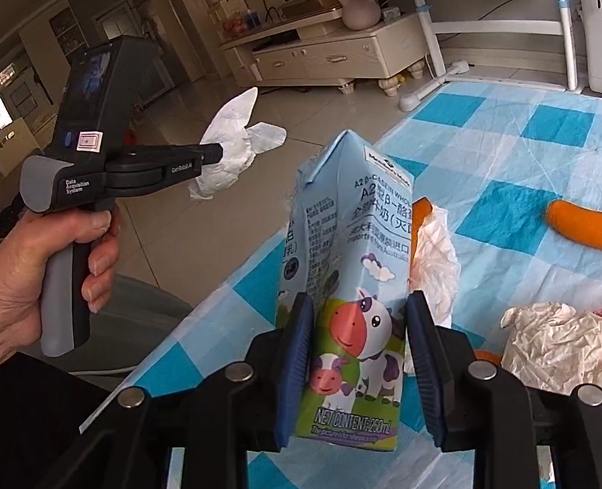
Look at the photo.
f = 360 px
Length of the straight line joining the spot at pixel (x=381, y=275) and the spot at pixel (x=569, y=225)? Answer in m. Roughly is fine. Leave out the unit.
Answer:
0.13
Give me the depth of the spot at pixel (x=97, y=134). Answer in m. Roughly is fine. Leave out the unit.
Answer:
0.18
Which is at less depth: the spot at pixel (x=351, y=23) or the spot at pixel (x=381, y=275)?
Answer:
spot at pixel (x=381, y=275)
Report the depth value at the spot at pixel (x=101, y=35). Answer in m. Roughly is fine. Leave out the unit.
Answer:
3.93
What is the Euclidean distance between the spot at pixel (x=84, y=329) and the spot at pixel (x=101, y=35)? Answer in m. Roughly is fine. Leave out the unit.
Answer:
5.46
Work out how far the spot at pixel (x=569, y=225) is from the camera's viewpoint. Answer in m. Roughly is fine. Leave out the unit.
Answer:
0.16
